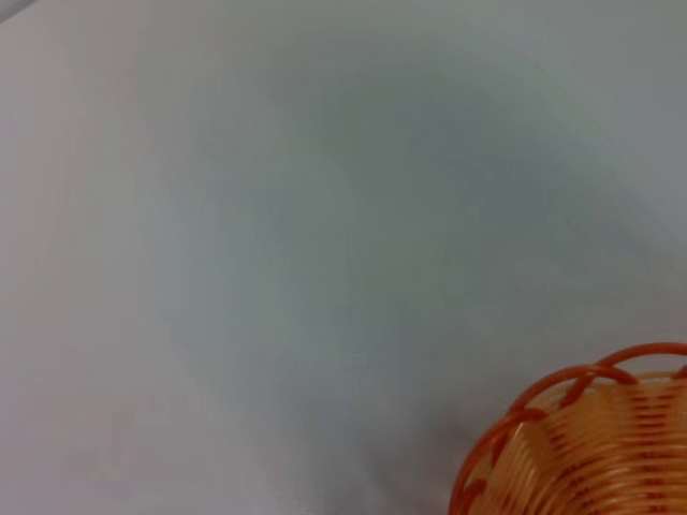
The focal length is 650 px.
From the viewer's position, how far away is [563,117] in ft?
0.832

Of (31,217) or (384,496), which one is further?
(31,217)

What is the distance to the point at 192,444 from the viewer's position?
0.203 metres

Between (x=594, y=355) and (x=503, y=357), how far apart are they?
0.030 meters

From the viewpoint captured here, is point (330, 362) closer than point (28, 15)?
Yes

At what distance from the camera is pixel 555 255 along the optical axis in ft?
0.758

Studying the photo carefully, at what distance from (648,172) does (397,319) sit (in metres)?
0.112

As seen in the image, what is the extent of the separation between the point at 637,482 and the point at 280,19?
8.27 inches

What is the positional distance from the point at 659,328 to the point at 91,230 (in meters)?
0.197

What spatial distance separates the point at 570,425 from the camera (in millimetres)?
185

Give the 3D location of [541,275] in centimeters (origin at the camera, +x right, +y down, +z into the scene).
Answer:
(7.1, 0.5, 22.8)

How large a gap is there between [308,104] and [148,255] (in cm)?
8.4

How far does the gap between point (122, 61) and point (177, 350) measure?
0.120m

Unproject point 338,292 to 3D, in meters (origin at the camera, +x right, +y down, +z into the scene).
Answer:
(0.001, 0.011, 0.223)

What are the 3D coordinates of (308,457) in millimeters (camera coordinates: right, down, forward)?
(-8, 61, 202)

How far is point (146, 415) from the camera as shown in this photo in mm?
206

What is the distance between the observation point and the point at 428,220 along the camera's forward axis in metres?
0.235

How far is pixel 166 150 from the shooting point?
24.3 centimetres

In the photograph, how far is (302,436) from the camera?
8.02 inches

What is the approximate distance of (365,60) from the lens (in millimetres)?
261
